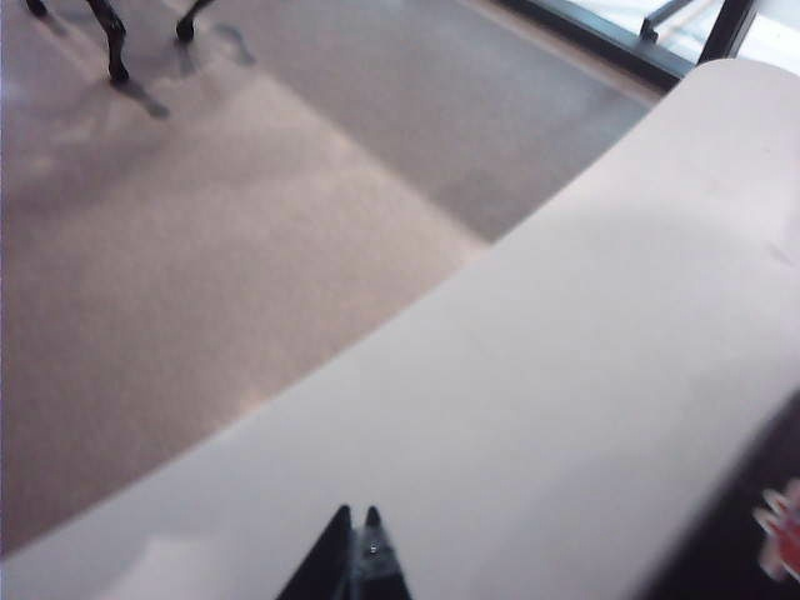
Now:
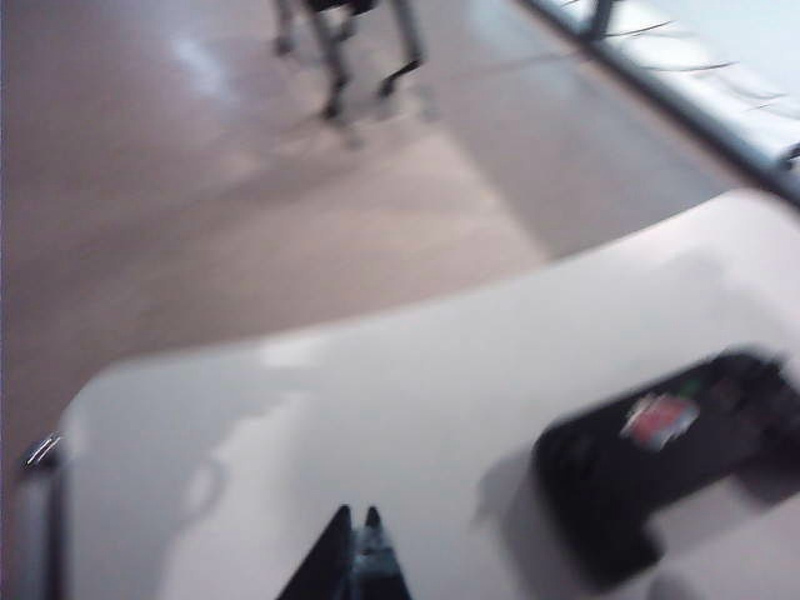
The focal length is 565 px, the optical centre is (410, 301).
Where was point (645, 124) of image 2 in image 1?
[492, 22]
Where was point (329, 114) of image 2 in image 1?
[118, 78]
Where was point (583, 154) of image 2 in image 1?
[435, 69]
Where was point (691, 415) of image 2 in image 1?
out of view
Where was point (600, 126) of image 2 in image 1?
[445, 34]
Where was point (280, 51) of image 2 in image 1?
[36, 12]
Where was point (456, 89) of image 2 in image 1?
[270, 19]
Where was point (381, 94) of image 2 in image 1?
[180, 40]
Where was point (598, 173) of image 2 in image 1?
[457, 88]
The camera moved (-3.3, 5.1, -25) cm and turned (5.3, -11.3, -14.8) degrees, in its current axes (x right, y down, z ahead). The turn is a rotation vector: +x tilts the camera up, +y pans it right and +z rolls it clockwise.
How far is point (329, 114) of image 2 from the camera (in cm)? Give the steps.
Same point in image 1: (118, 78)
Lens distortion: small
Corrected for the turn = (118, 78) rotated by (-5.3, 11.3, 14.8) degrees = (306, 102)
Parallax in x = 306 - 329 = -23 px
Pixels from centre = 306 - 410 = -104 px
Depth = (focal length * move right - pixels from centre * move ahead) / parallax = (565 * (-3.3) - (-104) * (-25)) / (-23) = (-1864.5 - 2600) / (-23) = -4464.5 / (-23) = 194.1 cm
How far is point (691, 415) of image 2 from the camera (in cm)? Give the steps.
Same point in image 1: out of view, so can't triangulate
Depth ~ 41.9 cm
